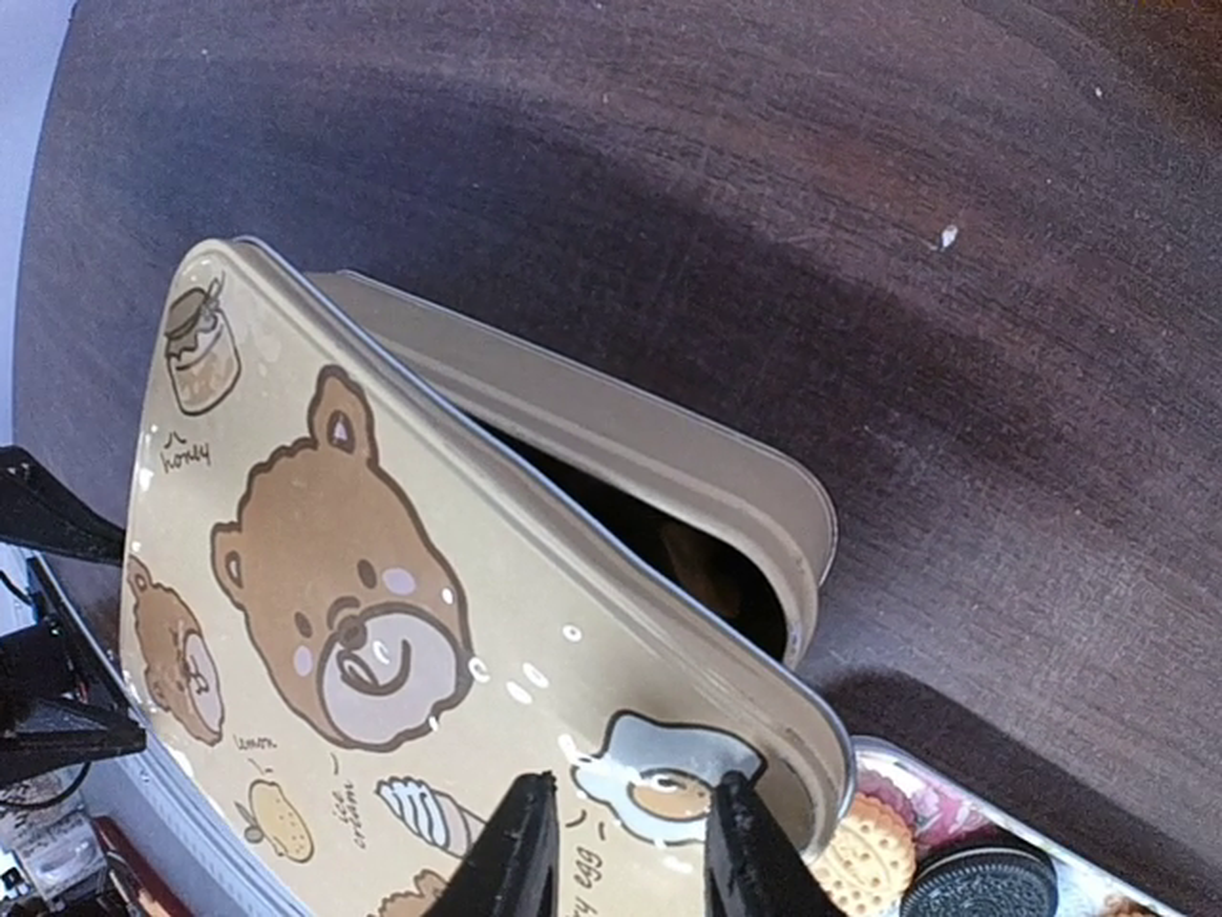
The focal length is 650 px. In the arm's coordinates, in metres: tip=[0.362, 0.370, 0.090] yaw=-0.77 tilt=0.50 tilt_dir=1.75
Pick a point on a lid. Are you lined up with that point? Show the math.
Lid: pixel (379, 625)
Going straight down, the gripper lands at: (641, 787)
Offset right in the image ≈ -0.053 m
Offset up in the image ≈ 0.019 m
Image right, in the arm's axes = (cos(yaw), sin(yaw)) = (cos(-0.77), sin(-0.77)) = (0.718, -0.696)
Image up, in the arm's axes = (-sin(yaw), cos(yaw)) = (0.696, 0.718)
Move = offset right · image right + offset up · image up = -0.053 · (0.718, -0.696) + 0.019 · (0.696, 0.718) = (-0.025, 0.051) m
New position = tip + move = (0.362, 0.370) + (-0.025, 0.051) = (0.337, 0.421) m
Length of the move = √((-0.025)² + 0.051²) = 0.057 m
Lined up (within 0.02 m)? 0.057 ≥ 0.02, so no
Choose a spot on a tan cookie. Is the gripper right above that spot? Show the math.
Tan cookie: pixel (867, 864)
Going straight down, the gripper lands at: (641, 787)
Offset right in the image ≈ 0.040 m
Offset up in the image ≈ -0.061 m
Image right, in the arm's axes = (cos(yaw), sin(yaw)) = (cos(-0.77), sin(-0.77)) = (0.718, -0.696)
Image up, in the arm's axes = (-sin(yaw), cos(yaw)) = (0.696, 0.718)
Move = offset right · image right + offset up · image up = 0.040 · (0.718, -0.696) + (-0.061) · (0.696, 0.718) = (-0.014, -0.072) m
New position = tip + move = (0.362, 0.370) + (-0.014, -0.072) = (0.348, 0.298) m
Length of the move = √((-0.014)² + (-0.072)²) = 0.073 m
Lined up (within 0.02 m)? 0.073 ≥ 0.02, so no
